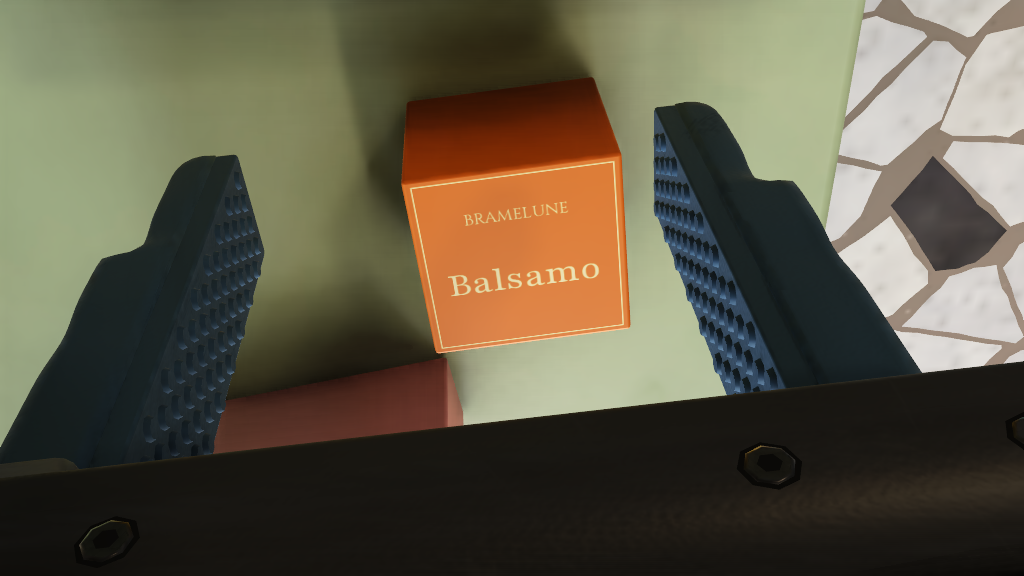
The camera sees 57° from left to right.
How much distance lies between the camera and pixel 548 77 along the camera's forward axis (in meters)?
0.251

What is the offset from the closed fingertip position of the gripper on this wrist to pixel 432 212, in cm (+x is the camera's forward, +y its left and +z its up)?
(5.6, 0.8, -0.1)

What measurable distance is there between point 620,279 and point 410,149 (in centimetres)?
6.0

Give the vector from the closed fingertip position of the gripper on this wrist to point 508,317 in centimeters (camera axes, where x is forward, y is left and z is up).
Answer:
(7.5, -0.9, -2.6)

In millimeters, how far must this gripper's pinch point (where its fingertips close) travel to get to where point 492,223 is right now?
59

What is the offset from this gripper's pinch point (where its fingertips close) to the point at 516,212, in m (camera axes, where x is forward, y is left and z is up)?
(0.058, -0.011, -0.001)

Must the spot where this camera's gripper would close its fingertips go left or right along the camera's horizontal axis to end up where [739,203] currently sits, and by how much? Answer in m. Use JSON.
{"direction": "right", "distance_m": 0.041}

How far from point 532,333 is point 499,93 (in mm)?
64

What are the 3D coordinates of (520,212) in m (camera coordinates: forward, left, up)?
(0.220, -0.002, 0.018)

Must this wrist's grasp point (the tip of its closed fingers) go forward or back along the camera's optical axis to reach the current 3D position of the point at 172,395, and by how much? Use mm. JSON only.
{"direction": "back", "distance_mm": 48}

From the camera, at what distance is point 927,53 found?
1066 millimetres

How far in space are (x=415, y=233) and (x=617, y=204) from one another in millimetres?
48

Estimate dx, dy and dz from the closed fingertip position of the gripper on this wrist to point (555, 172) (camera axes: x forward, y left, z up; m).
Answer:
(0.053, -0.020, 0.008)

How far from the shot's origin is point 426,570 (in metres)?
0.067

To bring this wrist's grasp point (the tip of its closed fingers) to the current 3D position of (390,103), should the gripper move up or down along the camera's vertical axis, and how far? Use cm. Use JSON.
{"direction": "up", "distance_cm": 3.1}

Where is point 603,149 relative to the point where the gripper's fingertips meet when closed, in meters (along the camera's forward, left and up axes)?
(0.053, -0.031, 0.013)

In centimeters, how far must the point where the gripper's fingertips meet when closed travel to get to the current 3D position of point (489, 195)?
5.5

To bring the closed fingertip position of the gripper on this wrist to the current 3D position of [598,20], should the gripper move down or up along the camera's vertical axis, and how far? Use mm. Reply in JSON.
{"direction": "up", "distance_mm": 50}

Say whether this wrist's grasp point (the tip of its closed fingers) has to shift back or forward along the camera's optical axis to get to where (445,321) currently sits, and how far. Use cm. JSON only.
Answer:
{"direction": "forward", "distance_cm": 7.4}

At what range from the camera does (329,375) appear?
0.303m
